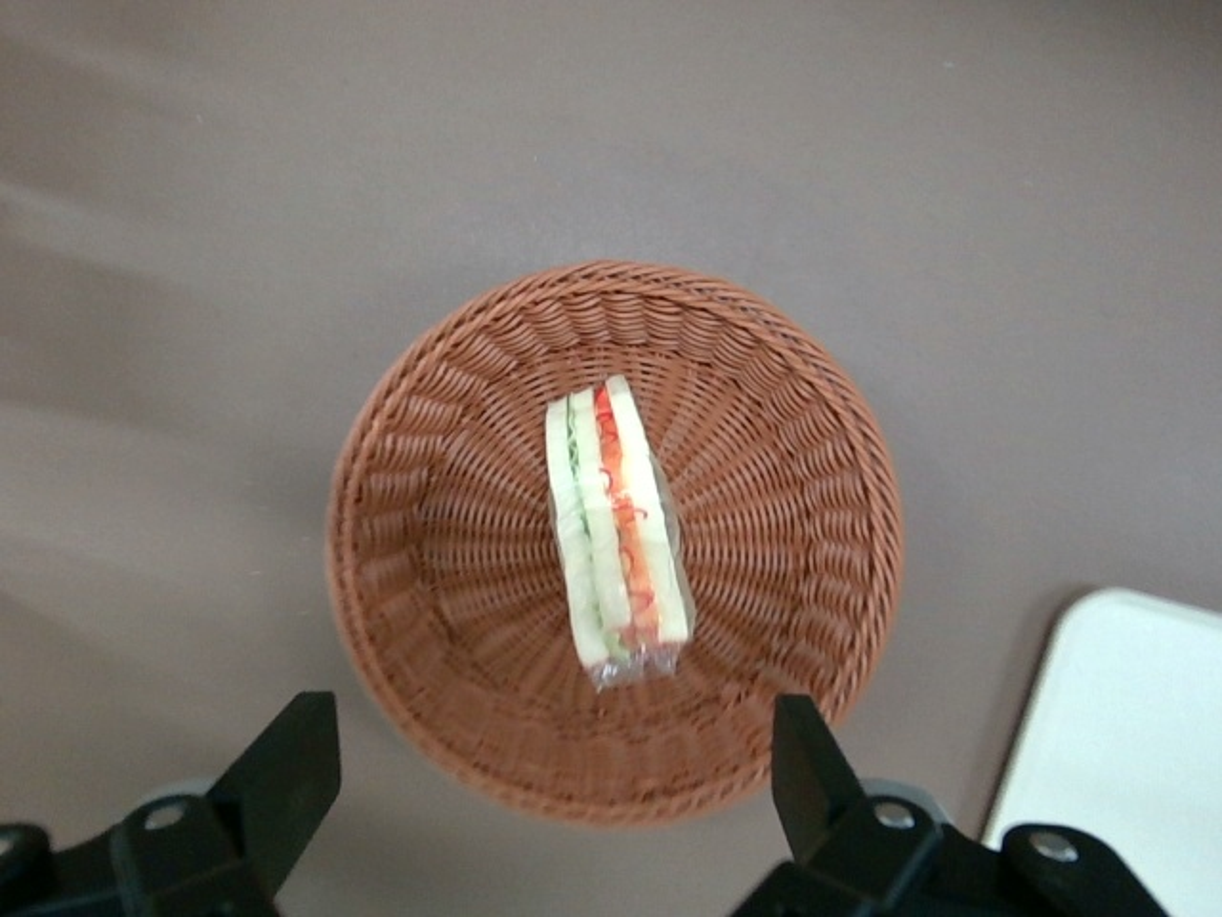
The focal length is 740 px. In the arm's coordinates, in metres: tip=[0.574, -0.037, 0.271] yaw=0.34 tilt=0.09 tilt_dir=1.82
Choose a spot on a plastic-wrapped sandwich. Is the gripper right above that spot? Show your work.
Plastic-wrapped sandwich: pixel (617, 533)
Spot straight below the gripper: (584, 558)
Offset right in the image ≈ 0.015 m
Offset up in the image ≈ 0.010 m
Image right, in the arm's axes = (cos(yaw), sin(yaw)) = (cos(0.34), sin(0.34)) = (0.943, 0.333)
Image up, in the arm's axes = (-sin(yaw), cos(yaw)) = (-0.333, 0.943)
Move = offset right * image right + offset up * image up = 0.015 * (0.943, 0.333) + 0.010 * (-0.333, 0.943) = (0.011, 0.014) m
New position = tip + move = (0.574, -0.037) + (0.011, 0.014) = (0.585, -0.023) m
Distance to move = sqrt(0.011^2 + 0.014^2) = 0.018 m
Lined up (within 0.02 m)? 0.018 < 0.02, so yes
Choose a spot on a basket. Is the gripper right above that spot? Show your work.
Basket: pixel (443, 564)
Spot straight below the gripper: (584, 558)
Offset right in the image ≈ -0.083 m
Offset up in the image ≈ -0.021 m
Image right, in the arm's axes = (cos(yaw), sin(yaw)) = (cos(0.34), sin(0.34)) = (0.943, 0.333)
Image up, in the arm's axes = (-sin(yaw), cos(yaw)) = (-0.333, 0.943)
Move = offset right * image right + offset up * image up = -0.083 * (0.943, 0.333) + (-0.021) * (-0.333, 0.943) = (-0.071, -0.047) m
New position = tip + move = (0.574, -0.037) + (-0.071, -0.047) = (0.503, -0.084) m
Distance to move = sqrt((-0.071)^2 + (-0.047)^2) = 0.085 m
Lined up (within 0.02 m)? 0.085 >= 0.02, so no
